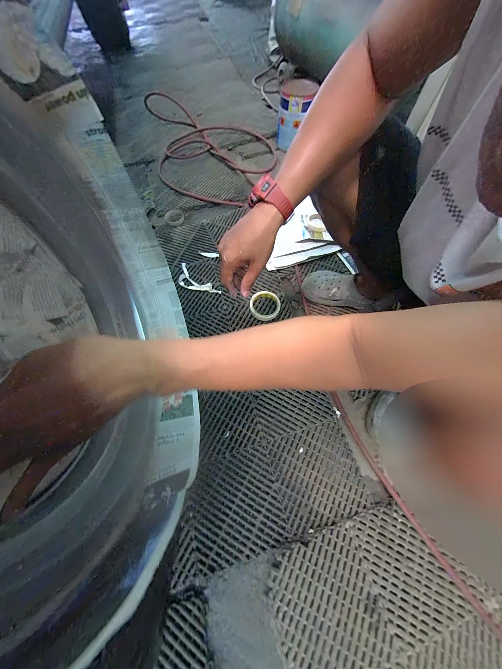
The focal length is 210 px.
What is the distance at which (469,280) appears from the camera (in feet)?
0.719

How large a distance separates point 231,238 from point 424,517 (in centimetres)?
69.5

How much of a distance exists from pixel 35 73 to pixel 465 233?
0.473 meters

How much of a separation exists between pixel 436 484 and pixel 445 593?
0.591 feet

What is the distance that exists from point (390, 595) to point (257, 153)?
5.233ft

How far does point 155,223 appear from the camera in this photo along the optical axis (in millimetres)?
881

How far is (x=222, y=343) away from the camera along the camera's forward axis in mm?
230

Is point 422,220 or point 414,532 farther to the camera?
point 414,532

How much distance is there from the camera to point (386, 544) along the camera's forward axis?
0.440 meters

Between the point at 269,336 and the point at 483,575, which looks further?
the point at 483,575

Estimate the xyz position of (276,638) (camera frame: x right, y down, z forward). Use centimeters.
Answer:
(4.6, 56.4, 39.7)

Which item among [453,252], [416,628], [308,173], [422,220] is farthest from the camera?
[416,628]

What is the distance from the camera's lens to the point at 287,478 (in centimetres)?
50.1

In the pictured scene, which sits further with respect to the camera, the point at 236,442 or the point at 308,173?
the point at 236,442

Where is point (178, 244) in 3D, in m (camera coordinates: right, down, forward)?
(-0.274, -0.341, 0.813)

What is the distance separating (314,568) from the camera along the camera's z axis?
1.399 feet

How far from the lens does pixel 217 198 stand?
36.85 inches

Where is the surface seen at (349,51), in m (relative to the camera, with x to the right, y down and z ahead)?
(0.122, -0.353, 0.266)

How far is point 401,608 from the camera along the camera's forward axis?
39.7cm

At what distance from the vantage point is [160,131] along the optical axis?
1.188 m

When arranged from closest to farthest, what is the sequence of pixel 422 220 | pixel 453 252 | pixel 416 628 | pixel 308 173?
pixel 453 252 → pixel 422 220 → pixel 308 173 → pixel 416 628

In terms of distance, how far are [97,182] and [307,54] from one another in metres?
1.835

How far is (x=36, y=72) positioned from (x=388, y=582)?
0.918 metres
